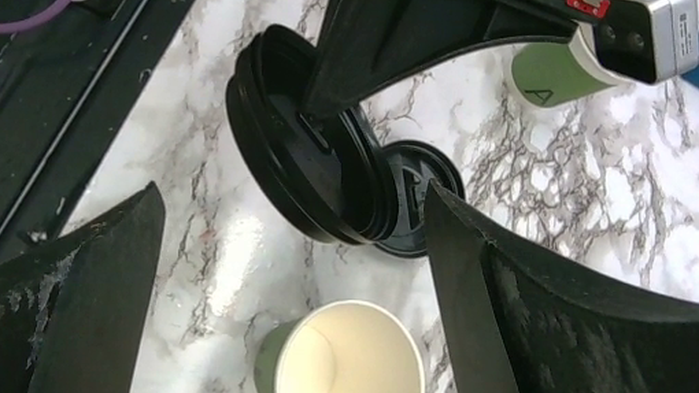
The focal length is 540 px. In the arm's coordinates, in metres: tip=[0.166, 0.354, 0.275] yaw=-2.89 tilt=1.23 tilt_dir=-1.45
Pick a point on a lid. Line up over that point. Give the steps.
Lid: at (417, 163)
Going straight down, the gripper lands at: (174, 277)
Gap right in the image ≈ 0.187 m
Gap up in the image ≈ 0.092 m
Image right, in the arm's axes = (cos(yaw), sin(yaw)) = (cos(-2.89), sin(-2.89)) = (-0.969, -0.249)
Image up, in the arm's axes = (-sin(yaw), cos(yaw)) = (0.249, -0.969)
Move = gap right × image right + gap up × image up = 0.187 × (-0.969, -0.249) + 0.092 × (0.249, -0.969) = (-0.158, -0.136) m
Goal = tip + move = (0.166, 0.354) + (-0.158, -0.136) = (0.008, 0.218) m
Distance to move = √((-0.158)² + (-0.136)²) = 0.208 m
Lined up before the move (within 0.02 m)? 0.208 ≥ 0.02, so no
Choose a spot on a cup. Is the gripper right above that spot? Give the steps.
Cup: at (339, 370)
Going straight down, the gripper lands at: (174, 277)
Gap right in the image ≈ 0.121 m
Gap up in the image ≈ -0.065 m
Image right, in the arm's axes = (cos(yaw), sin(yaw)) = (cos(-2.89), sin(-2.89)) = (-0.969, -0.249)
Image up, in the arm's axes = (-sin(yaw), cos(yaw)) = (0.249, -0.969)
Move = gap right × image right + gap up × image up = 0.121 × (-0.969, -0.249) + (-0.065) × (0.249, -0.969) = (-0.133, 0.033) m
Goal = tip + move = (0.166, 0.354) + (-0.133, 0.033) = (0.033, 0.387) m
Distance to move = √((-0.133)² + 0.033²) = 0.137 m
Lined up (within 0.02 m)? 0.137 ≥ 0.02, so no
